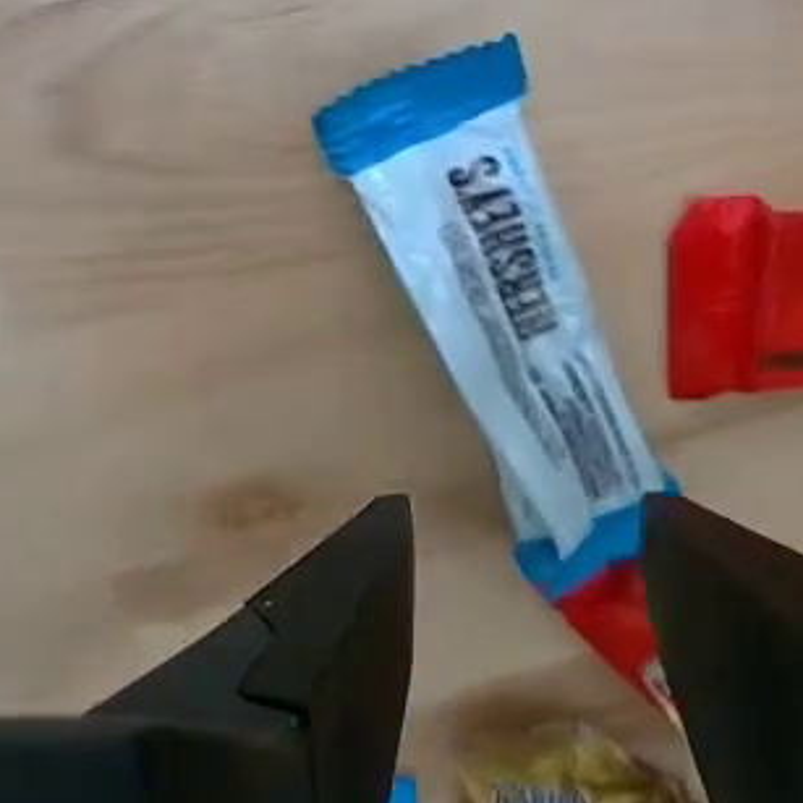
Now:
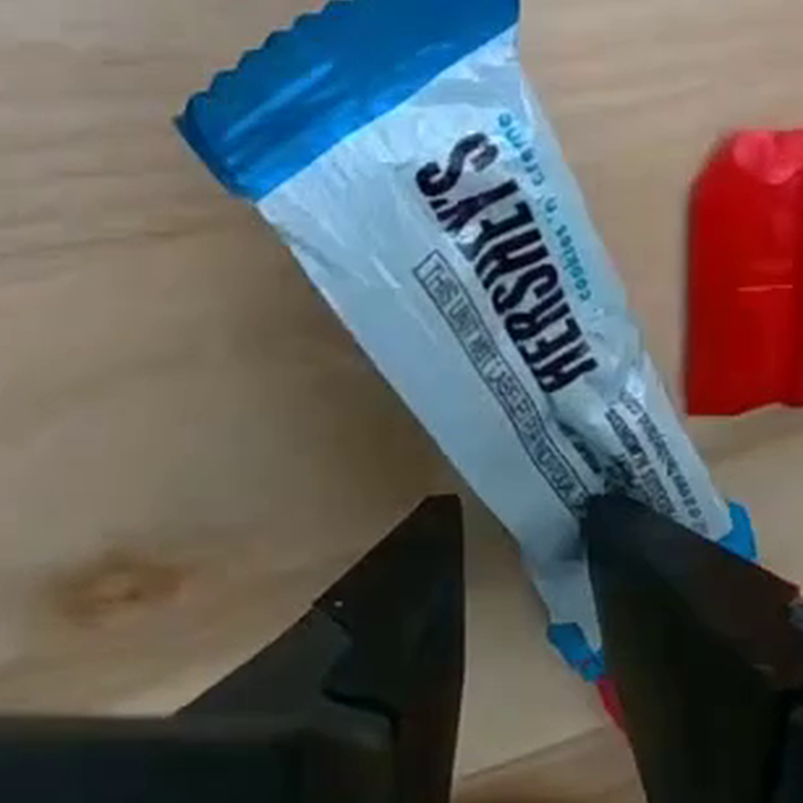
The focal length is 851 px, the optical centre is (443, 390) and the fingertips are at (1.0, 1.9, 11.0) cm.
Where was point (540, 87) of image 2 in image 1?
[543, 149]
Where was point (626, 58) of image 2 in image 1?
[619, 147]
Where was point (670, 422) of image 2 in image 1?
[614, 384]
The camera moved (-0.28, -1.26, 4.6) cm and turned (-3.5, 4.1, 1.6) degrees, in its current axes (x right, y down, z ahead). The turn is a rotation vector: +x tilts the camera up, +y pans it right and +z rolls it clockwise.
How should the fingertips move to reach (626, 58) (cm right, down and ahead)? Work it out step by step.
In image 1: (619, 147)
Lens distortion: small
Corrected for the turn = (619, 147) rotated by (3.5, -4.1, -1.6) degrees = (552, 89)
Parallax in x = 552 - 626 = -74 px
Pixels from centre = 552 - 443 = 109 px
Depth = (focal length * move right - pixels from centre * move ahead) / parallax = (851 * (-0.28) - 109 * 4.6) / (-74) = (-238.28 - 501.4) / (-74) = -739.68 / (-74) = 10.0 cm
Right of the camera = (x - centre x) * depth / focal length = (626 - 443) * 10.0 / 851 = 2.2 cm
Down from the camera = (y - centre y) * depth / focal length = (58 - 390) * 10.0 / 851 = -3.9 cm
Offset = (right, down, depth) - fingertips = (2.2, -3.9, 10.0) - (1.0, 1.9, 11.0) = (1.2, -5.8, -1.0) cm
Is that point where the fingertips would close? no
